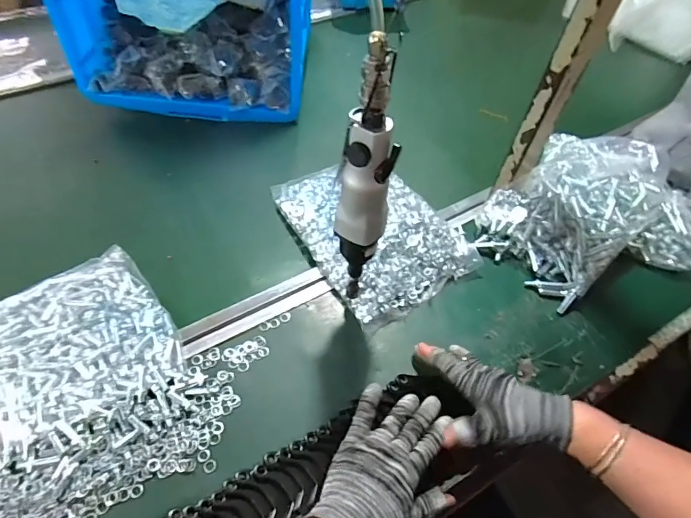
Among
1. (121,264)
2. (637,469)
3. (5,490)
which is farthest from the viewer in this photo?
(121,264)

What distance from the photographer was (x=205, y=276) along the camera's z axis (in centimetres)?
58.0

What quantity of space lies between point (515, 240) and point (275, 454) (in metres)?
0.423

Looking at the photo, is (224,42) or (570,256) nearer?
(570,256)

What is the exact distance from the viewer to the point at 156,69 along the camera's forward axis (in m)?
0.736

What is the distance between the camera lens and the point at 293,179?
68.3 centimetres

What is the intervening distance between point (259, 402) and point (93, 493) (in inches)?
6.95

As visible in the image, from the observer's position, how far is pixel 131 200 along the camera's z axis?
0.655 m

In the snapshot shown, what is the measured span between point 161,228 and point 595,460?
1.962 feet

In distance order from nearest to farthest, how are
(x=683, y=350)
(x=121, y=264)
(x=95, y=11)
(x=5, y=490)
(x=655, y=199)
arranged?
(x=5, y=490) < (x=121, y=264) < (x=655, y=199) < (x=95, y=11) < (x=683, y=350)

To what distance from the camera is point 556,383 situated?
1.699 feet

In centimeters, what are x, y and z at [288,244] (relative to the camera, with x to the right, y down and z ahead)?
(-8.3, -2.1, 61.9)

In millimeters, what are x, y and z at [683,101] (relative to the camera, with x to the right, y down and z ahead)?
(557, -259, 706)

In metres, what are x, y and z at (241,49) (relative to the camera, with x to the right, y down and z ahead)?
(-0.188, -0.381, 0.777)

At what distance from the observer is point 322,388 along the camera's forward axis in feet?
1.614

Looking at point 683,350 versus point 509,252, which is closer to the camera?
point 509,252

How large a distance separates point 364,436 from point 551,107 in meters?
0.439

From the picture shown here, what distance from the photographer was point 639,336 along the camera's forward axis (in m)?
0.559

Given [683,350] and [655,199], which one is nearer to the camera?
[655,199]

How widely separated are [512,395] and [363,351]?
176mm

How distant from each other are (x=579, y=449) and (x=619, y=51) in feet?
3.238

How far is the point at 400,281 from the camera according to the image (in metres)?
0.565

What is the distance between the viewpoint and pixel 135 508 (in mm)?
422
